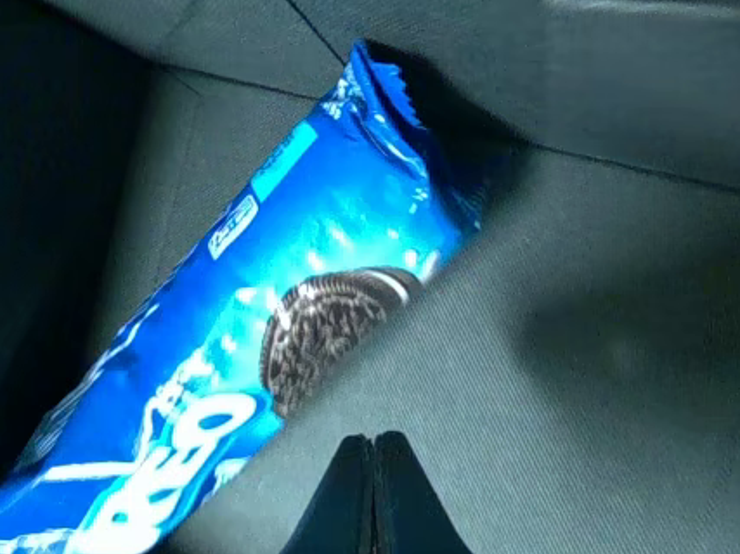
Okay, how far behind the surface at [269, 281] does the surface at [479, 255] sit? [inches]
1.3
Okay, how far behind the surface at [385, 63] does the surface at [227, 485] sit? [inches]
2.2
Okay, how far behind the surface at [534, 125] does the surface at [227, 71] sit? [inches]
1.2
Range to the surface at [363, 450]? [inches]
3.5
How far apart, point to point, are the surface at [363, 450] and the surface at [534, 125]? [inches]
2.9
